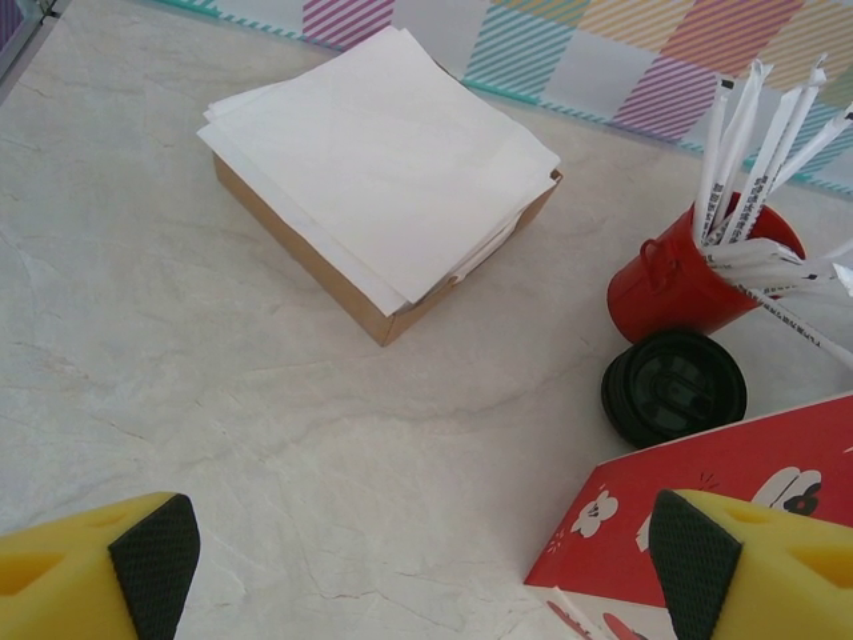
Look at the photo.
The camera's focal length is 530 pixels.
Is the arm lined up on the napkin box seen at [387, 174], give or take 3.8 centimetres? Yes or no? -> Yes.
Is the napkin box seen at [387, 174] still farther away than 70 centimetres along the line the tool tip is pointing? Yes or no? -> No.
